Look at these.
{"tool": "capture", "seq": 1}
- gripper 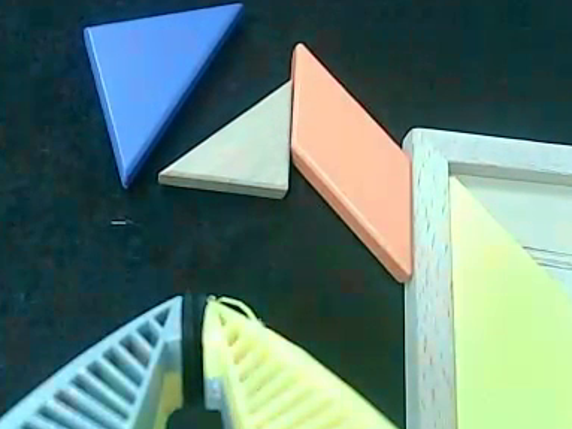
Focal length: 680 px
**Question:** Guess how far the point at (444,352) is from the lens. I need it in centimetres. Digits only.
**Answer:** 18.1

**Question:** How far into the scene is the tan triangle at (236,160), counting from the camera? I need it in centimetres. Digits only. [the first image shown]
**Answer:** 18.5

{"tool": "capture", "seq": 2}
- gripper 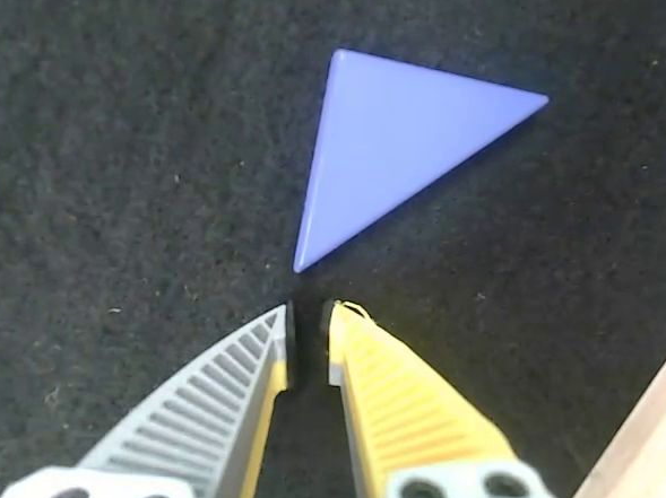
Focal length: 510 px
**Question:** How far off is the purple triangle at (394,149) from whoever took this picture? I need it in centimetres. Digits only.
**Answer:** 11.4

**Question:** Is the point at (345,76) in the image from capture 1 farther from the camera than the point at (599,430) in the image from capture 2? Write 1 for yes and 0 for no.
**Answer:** 1

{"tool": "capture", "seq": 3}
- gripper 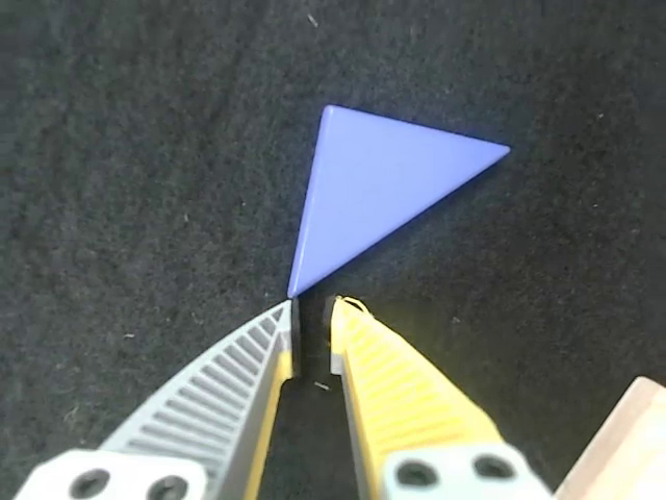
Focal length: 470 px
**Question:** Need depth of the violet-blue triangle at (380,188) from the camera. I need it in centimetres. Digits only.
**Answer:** 12.1

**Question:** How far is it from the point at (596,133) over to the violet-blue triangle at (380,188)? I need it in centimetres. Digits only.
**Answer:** 6.1

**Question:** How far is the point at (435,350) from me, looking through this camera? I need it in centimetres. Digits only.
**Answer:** 13.2

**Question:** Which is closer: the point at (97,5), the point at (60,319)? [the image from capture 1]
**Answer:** point at (60,319)

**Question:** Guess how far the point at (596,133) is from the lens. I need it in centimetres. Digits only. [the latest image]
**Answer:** 12.8

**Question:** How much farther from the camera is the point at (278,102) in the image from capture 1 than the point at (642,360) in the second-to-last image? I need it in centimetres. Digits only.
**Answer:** 5.9

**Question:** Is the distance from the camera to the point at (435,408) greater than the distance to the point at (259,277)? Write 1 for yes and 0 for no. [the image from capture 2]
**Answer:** 0

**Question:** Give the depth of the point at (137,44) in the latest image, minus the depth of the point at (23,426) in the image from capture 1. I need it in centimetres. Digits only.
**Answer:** 2.2

